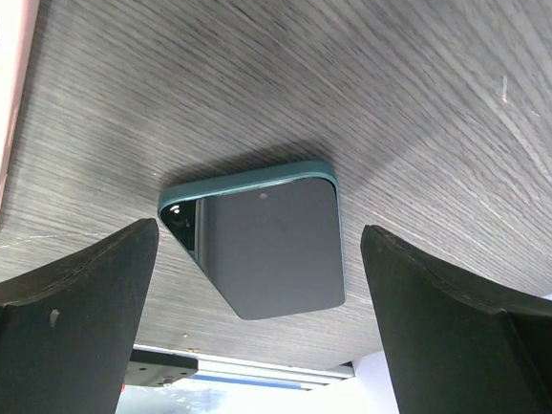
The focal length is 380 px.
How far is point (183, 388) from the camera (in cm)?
41.0
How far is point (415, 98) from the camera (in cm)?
12.5
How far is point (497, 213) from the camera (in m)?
0.189
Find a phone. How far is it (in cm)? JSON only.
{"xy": [259, 229], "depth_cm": 16.4}
